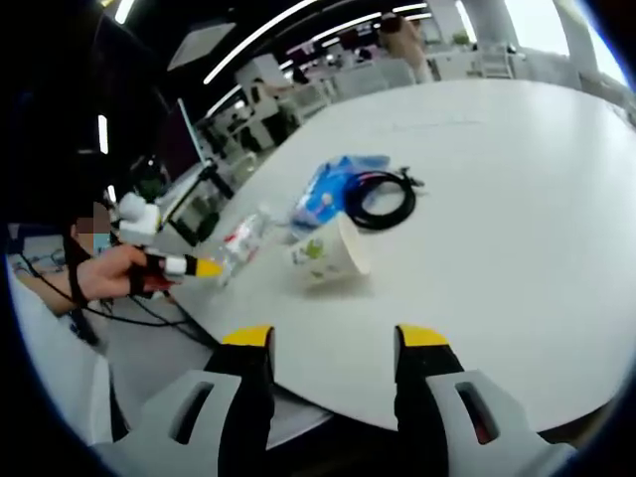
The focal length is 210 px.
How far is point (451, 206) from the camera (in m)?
0.244
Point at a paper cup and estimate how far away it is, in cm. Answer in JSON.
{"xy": [332, 253], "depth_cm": 20.9}
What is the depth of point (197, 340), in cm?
27.9
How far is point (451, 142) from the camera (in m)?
0.337
